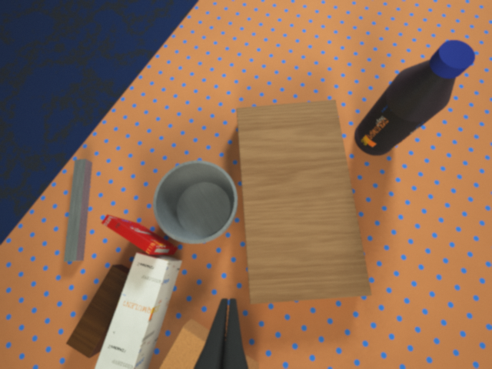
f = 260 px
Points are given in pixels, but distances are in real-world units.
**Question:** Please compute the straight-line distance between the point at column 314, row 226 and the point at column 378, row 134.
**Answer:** roughly 14 cm

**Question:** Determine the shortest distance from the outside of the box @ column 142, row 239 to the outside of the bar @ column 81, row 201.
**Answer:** roughly 7 cm

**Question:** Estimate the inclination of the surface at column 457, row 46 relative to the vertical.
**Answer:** roughly 90°

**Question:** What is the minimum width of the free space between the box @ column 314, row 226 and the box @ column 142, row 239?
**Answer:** roughly 9 cm

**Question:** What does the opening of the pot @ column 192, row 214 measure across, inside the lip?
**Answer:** roughly 9 cm

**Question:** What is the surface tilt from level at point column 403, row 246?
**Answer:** roughly 0°

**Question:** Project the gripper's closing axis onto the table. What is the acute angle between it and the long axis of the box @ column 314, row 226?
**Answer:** roughly 86°

